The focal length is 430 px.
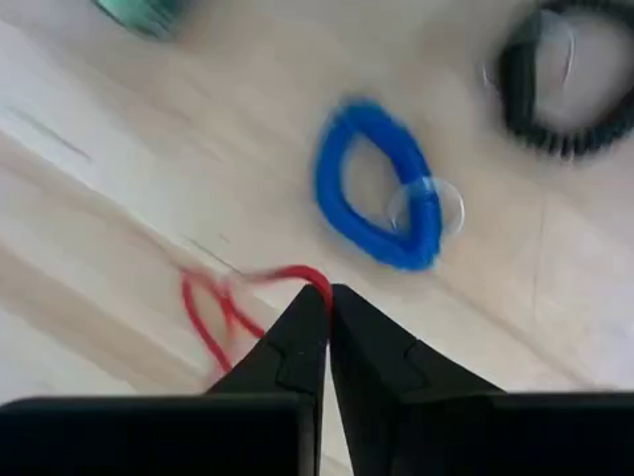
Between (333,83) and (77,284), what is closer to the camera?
(333,83)

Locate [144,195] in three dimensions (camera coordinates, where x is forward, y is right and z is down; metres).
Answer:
(0.171, -0.070, -0.018)

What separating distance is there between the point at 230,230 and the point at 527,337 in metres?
0.121

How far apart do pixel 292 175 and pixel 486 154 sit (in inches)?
2.72

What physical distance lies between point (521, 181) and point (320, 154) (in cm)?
7.1

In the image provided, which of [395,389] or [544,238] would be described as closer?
[395,389]

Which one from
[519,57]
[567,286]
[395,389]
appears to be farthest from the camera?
[567,286]

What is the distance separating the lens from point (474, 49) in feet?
0.475

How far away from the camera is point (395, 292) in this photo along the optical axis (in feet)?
0.553

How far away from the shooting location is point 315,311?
0.087 meters

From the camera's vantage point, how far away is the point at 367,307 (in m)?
0.091

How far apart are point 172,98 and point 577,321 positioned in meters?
0.173

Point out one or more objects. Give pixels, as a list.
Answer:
- blue coiled band (379, 188)

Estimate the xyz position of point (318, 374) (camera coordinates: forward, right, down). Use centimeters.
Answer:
(6.4, 0.0, 2.0)

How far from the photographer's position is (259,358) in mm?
67

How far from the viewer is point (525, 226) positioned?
0.157m

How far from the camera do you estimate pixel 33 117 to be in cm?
16.9

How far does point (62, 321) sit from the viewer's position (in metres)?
0.191
